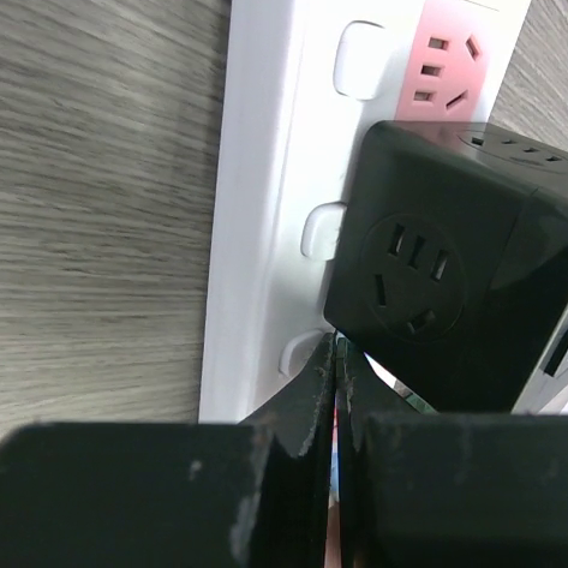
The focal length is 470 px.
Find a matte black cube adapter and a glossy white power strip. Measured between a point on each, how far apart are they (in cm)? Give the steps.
Matte black cube adapter: pixel (494, 249), depth: about 9.6 cm
Glossy white power strip: pixel (317, 58), depth: about 9.7 cm
Gap in the image plane: about 5.4 cm
Depth gap = 9.7 - 9.6 = 0.1 cm
Straight-line distance = sqrt(gap in the image plane^2 + depth gap^2) = sqrt(5.4^2 + 0.1^2) = 5.4 cm
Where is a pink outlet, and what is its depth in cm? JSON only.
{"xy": [446, 72], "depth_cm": 12.2}
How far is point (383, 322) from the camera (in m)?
0.123
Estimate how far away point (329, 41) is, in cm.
9.7
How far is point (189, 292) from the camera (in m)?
0.142
